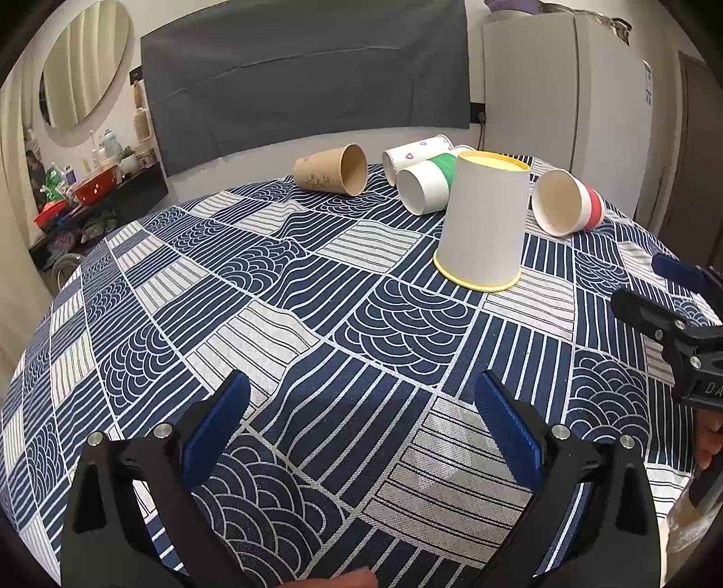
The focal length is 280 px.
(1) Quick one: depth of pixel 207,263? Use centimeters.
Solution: Roughly 25.5 centimeters
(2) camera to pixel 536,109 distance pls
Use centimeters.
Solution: Roughly 59.0 centimeters
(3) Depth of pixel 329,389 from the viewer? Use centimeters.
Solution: Roughly 14.5 centimeters
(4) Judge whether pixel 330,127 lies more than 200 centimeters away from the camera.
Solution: Nope
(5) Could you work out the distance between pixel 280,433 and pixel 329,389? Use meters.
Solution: Roughly 0.036 meters
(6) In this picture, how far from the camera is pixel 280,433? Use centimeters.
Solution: Roughly 12.5 centimeters
